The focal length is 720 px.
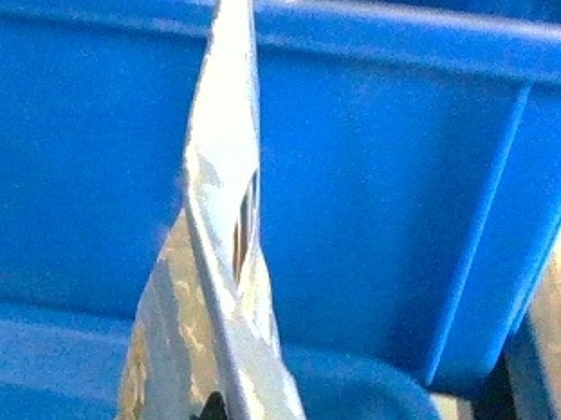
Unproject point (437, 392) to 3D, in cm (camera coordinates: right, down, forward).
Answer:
(7.0, 8.3, 33.7)

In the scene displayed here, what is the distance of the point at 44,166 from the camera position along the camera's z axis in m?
0.30

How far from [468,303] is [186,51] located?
153mm

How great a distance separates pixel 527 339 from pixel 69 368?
213mm

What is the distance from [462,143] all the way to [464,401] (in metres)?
0.13

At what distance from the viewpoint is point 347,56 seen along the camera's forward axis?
25.9cm

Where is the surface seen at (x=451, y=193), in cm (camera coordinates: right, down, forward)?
(6.3, -0.6, 28.3)

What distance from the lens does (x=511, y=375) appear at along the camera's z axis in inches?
13.45

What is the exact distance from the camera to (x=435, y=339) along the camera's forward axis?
319 mm

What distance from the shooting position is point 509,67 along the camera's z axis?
25.4 centimetres

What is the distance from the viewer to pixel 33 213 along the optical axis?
1.017 feet

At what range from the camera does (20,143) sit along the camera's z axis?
293 millimetres

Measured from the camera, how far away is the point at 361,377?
31.3 cm

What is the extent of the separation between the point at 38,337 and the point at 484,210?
199mm

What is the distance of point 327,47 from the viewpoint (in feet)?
0.84

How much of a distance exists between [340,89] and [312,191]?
1.71 inches

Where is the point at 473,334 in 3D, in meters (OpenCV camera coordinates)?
(0.080, 0.053, 0.317)
